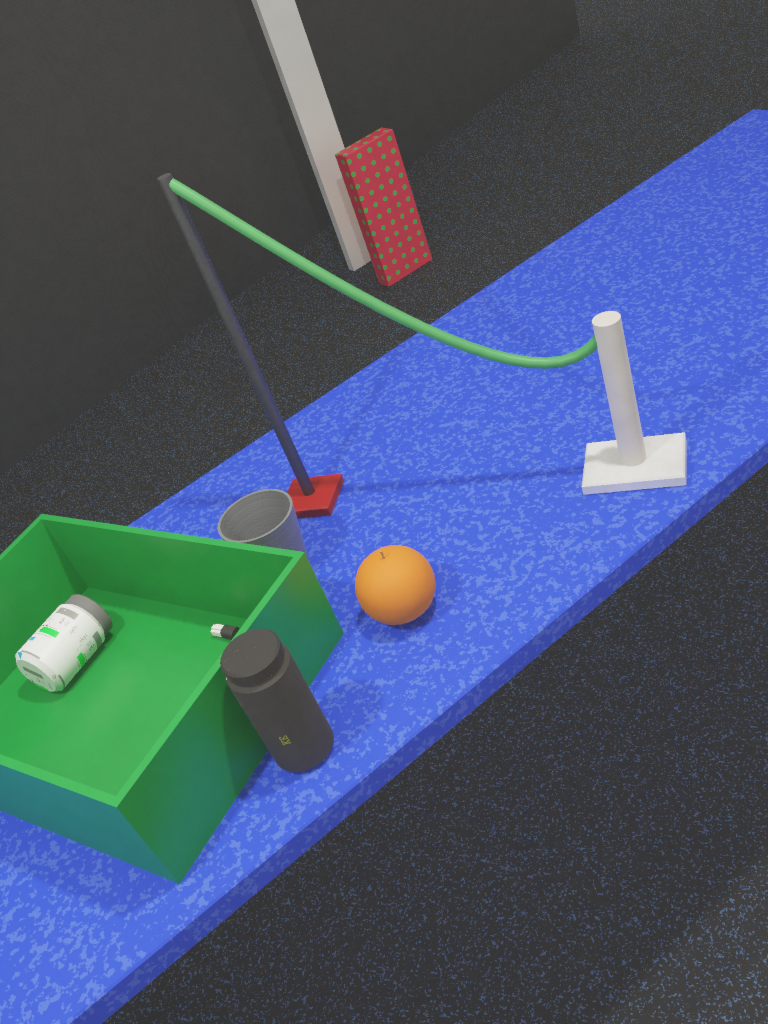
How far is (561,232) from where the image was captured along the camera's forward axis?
3.576 metres

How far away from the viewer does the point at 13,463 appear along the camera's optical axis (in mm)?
3507

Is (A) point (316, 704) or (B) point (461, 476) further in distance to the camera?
(B) point (461, 476)

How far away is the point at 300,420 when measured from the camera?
1.408 meters

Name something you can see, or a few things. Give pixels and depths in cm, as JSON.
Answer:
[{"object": "jar", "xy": [277, 700], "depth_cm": 85.7}]

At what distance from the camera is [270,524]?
1.145 meters

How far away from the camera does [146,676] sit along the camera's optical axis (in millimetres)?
1087

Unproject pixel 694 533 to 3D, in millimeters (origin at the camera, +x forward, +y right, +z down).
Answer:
(2226, 700, 48)

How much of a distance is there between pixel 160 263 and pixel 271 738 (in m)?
3.179

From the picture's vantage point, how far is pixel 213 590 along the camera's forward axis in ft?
3.607

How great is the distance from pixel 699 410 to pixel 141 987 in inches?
32.78

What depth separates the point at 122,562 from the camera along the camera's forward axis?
3.799ft

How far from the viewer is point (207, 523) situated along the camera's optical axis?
128.3 centimetres

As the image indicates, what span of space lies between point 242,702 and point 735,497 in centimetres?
170.2

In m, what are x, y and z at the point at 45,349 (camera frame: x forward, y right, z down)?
(3.496, -1.199, -0.575)

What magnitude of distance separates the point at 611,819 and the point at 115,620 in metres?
1.015

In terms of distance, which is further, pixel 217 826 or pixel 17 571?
pixel 17 571

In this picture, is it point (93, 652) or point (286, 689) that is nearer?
point (286, 689)
